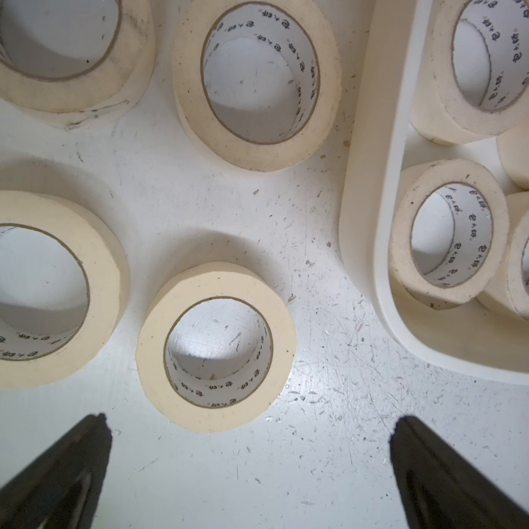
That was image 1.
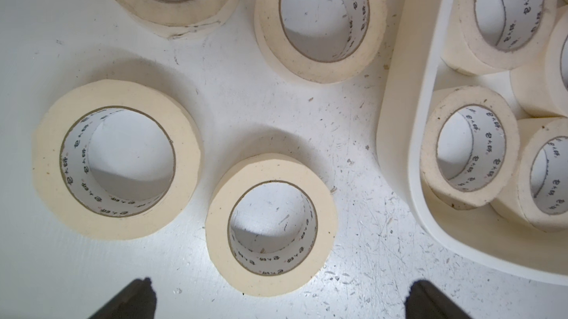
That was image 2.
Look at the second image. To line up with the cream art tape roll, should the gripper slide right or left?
Left
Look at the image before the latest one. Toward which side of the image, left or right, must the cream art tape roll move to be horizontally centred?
Right
